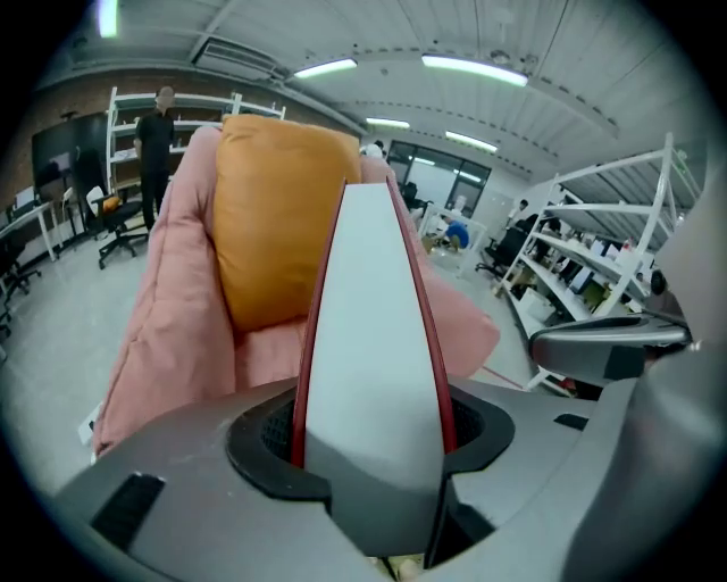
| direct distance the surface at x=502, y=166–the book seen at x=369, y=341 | 20.8 feet |
